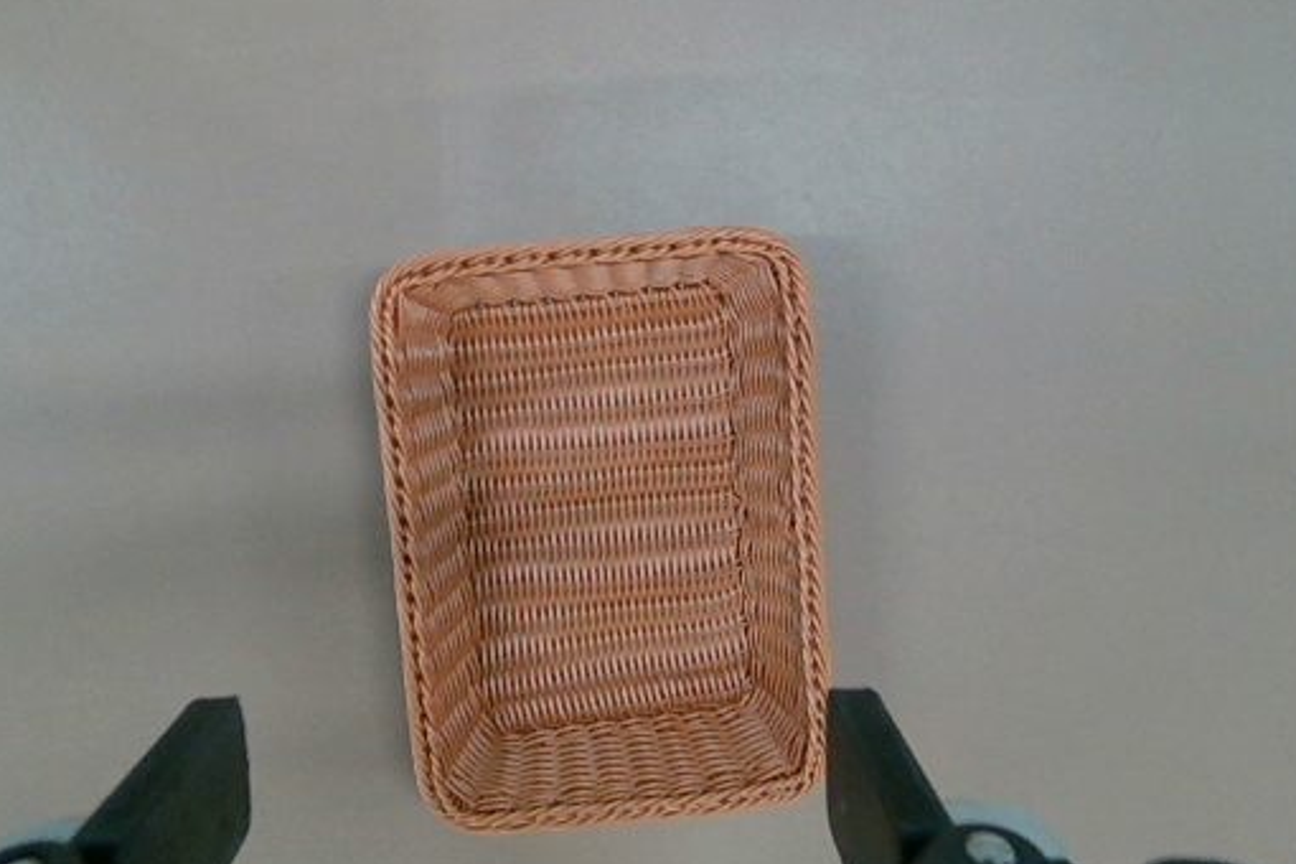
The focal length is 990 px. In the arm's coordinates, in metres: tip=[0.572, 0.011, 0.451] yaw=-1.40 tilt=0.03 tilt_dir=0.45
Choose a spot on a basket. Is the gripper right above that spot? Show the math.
Basket: at (593, 405)
Going straight down, the gripper lands at: (586, 389)
Error right in the image: about 0.003 m
Error up in the image: about -0.010 m
Image right, in the arm's axes = (cos(yaw), sin(yaw)) = (cos(-1.40), sin(-1.40)) = (0.170, -0.985)
Image up, in the arm's axes = (-sin(yaw), cos(yaw)) = (0.985, 0.170)
Move = error right * image right + error up * image up = 0.003 * (0.170, -0.985) + (-0.010) * (0.985, 0.170) = (-0.009, -0.005) m
Target = tip + move = (0.572, 0.011) + (-0.009, -0.005) = (0.563, 0.006) m
Length of the move = sqrt((-0.009)^2 + (-0.005)^2) = 0.010 m
Lined up (within 0.02 m)? 0.010 < 0.02, so yes
